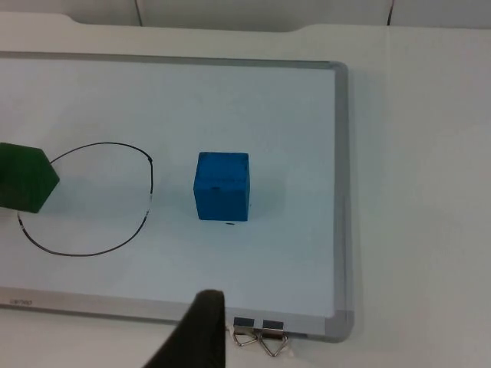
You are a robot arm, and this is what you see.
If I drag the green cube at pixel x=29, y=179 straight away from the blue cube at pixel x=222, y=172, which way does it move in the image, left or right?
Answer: Left.
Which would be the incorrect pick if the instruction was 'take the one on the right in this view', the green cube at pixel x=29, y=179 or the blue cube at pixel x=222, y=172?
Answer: The green cube.
